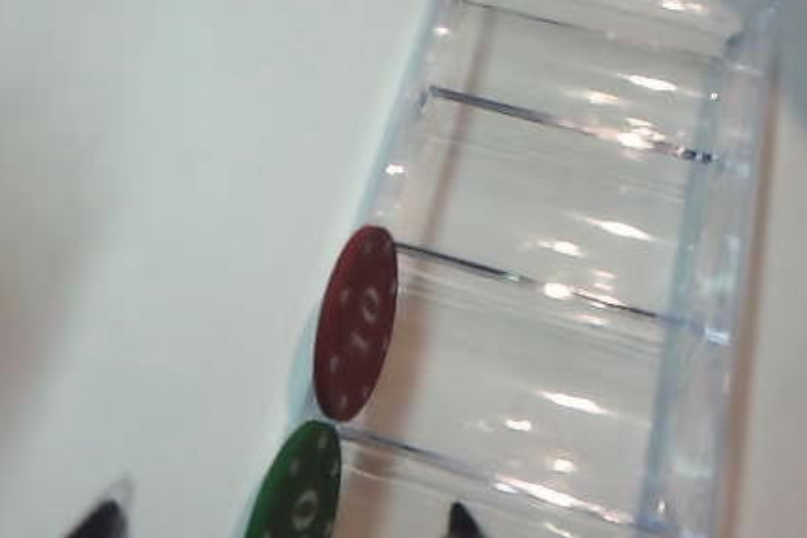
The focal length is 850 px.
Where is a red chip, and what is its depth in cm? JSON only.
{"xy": [362, 285], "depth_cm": 16.0}
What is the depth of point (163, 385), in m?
0.182
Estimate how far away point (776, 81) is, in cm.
21.4
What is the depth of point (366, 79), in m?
0.215
